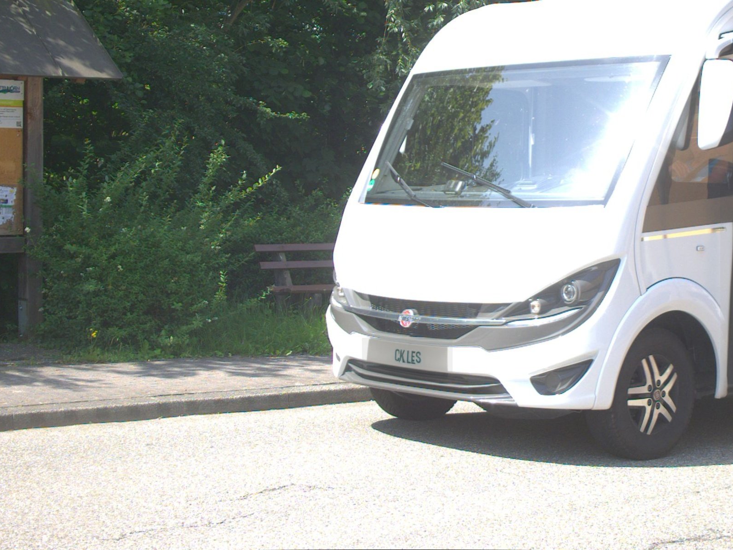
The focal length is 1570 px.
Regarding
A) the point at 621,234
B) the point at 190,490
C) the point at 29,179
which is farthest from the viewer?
the point at 29,179

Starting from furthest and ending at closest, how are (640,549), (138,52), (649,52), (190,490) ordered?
(138,52)
(649,52)
(190,490)
(640,549)

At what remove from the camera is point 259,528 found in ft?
21.8

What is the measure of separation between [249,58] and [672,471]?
30.9 feet

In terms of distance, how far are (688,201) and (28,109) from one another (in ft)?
18.4

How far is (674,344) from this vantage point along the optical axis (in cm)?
834

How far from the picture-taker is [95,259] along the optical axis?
11537 mm

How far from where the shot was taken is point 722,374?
8.76 meters

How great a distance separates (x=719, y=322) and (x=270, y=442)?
2.58 metres

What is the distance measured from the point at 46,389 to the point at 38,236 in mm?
1667

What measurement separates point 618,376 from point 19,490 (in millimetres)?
3169

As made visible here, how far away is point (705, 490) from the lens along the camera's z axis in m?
7.78

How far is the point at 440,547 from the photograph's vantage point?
20.9 ft

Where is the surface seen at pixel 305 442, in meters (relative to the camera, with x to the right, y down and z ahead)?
(-0.35, 0.96, 9.07)

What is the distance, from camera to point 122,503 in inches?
277

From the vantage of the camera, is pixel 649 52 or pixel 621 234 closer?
pixel 621 234

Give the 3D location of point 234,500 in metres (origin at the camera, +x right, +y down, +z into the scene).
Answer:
(-0.60, 1.02, 7.20)

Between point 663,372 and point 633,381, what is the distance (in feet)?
0.58

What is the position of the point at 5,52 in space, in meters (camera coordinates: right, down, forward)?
(-2.58, -1.57, 11.22)

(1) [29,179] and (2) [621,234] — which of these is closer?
(2) [621,234]

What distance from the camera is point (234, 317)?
12.3 meters

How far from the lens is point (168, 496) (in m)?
7.23

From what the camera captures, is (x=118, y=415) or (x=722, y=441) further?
(x=118, y=415)
